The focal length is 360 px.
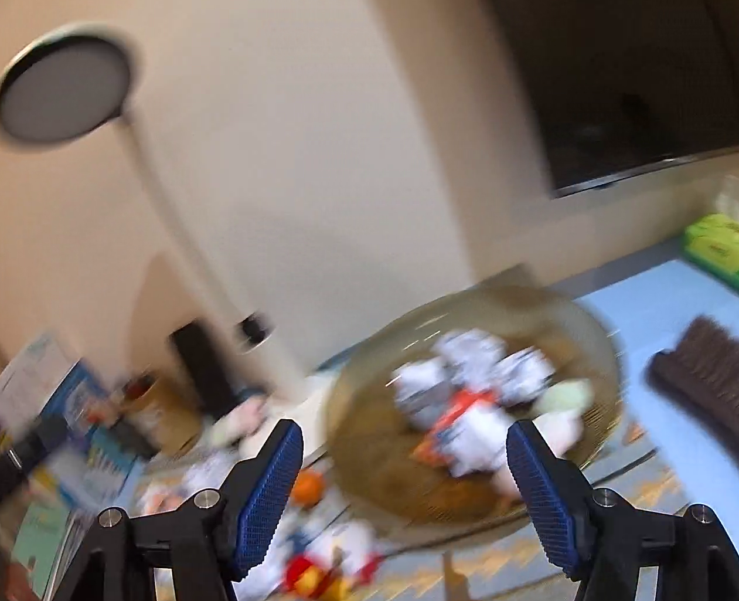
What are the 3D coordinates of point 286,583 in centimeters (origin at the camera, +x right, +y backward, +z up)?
(-6.9, -20.4, -20.9)

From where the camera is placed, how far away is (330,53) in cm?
33.2

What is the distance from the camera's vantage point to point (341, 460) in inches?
11.08

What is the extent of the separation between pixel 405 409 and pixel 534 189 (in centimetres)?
30.7

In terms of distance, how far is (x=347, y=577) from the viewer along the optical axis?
21.4 cm

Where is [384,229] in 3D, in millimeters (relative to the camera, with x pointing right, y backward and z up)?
(18, -431, 86)

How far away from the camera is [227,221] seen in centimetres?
42.3

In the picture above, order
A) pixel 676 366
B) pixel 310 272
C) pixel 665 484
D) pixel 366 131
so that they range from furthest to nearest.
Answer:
1. pixel 310 272
2. pixel 366 131
3. pixel 676 366
4. pixel 665 484

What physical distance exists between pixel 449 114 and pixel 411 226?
143mm

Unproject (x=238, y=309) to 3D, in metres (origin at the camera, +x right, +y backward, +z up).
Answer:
(-0.152, -0.401, -0.009)

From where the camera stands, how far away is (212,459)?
389 mm

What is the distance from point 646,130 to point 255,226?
1.503 ft

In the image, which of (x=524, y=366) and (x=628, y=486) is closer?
(x=628, y=486)

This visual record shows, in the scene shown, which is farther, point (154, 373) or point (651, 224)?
point (154, 373)

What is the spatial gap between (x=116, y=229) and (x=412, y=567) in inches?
21.20

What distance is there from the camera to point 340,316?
48.4 centimetres

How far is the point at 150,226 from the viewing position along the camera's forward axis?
41.9 cm

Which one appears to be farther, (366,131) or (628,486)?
(366,131)

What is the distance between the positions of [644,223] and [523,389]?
0.362 m

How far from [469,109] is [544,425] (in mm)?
338

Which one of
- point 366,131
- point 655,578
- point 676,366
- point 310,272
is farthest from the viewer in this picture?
point 310,272

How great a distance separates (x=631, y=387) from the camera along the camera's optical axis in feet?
0.882

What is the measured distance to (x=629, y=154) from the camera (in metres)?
0.271
